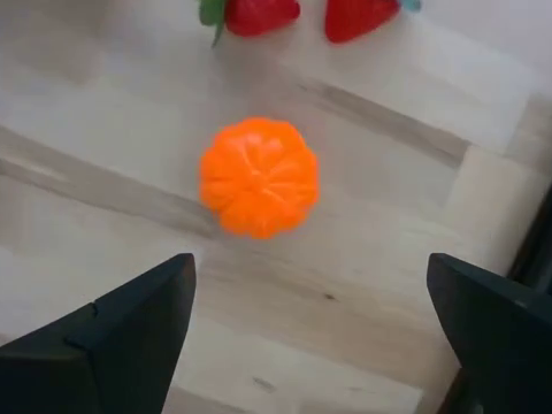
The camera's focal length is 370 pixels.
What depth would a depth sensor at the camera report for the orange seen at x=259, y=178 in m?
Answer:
0.147m
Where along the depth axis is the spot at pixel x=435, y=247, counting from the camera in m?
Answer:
0.192m
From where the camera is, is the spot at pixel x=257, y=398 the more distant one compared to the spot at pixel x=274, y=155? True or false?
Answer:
True
